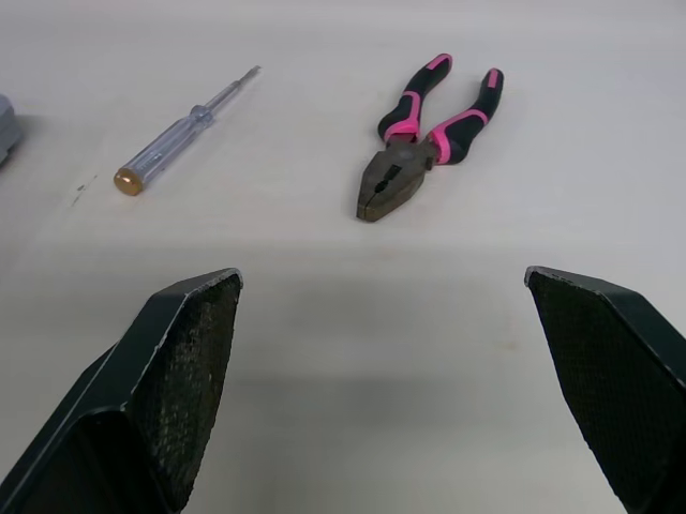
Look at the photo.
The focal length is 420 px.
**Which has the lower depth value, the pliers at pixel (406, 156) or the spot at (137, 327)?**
The spot at (137, 327)

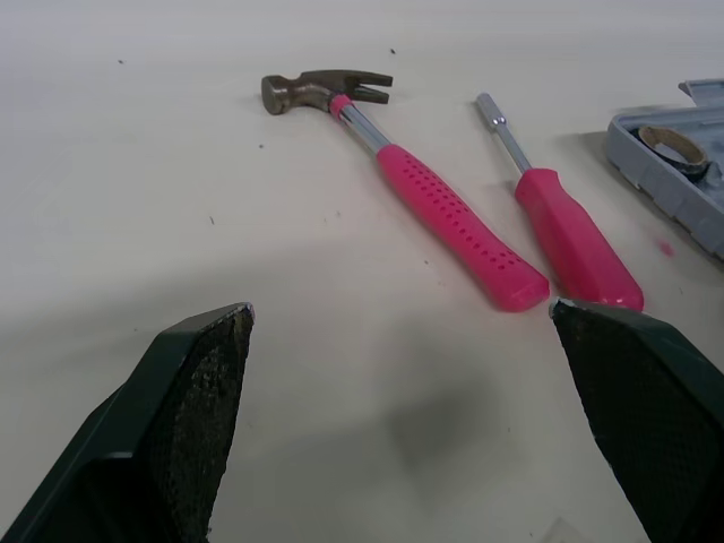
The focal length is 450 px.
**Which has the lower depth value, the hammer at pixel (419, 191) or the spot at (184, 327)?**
The spot at (184, 327)

